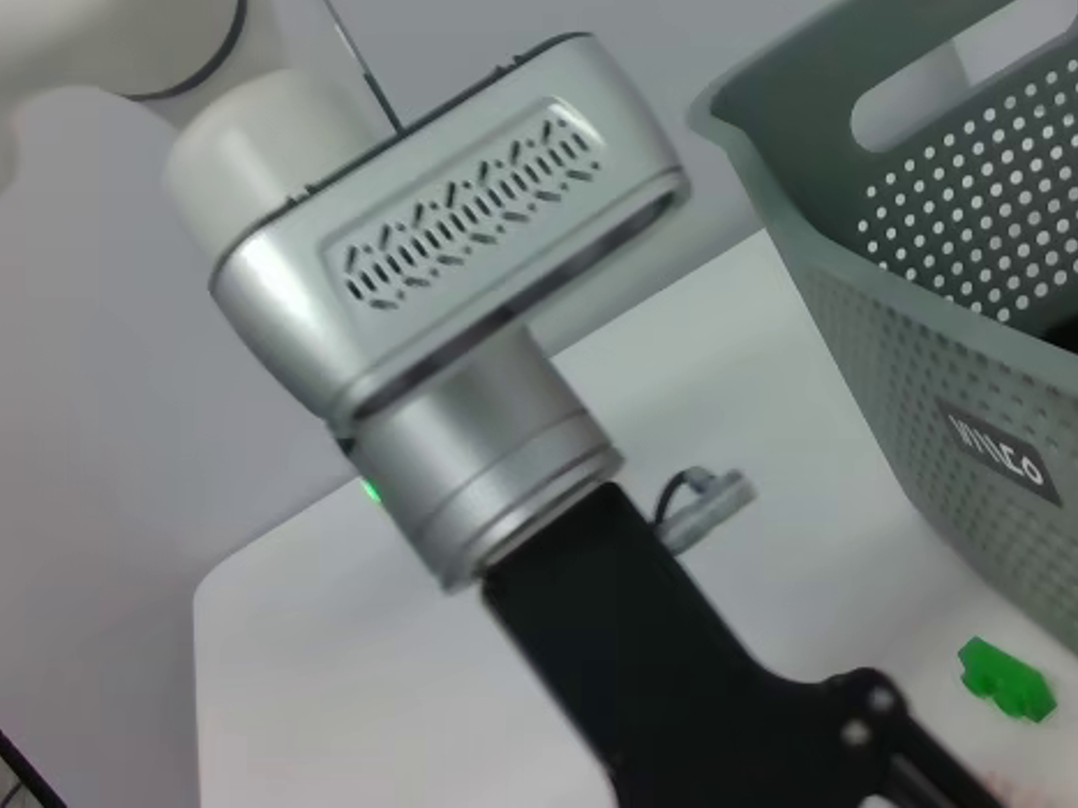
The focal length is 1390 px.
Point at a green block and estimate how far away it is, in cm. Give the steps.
Pixel: (996, 675)
Endpoints: (957, 654), (1051, 709)
Apparent size = √((1051 − 957)² + (709 − 654)²) = 109 px
Physical size ≈ 3.4 cm
Depth = focal length × physical size ÷ apparent size = 1390 × 3.4 ÷ 109 = 43.4 cm
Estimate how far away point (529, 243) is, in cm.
33.9
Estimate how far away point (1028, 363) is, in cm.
35.0
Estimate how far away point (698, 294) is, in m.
0.842
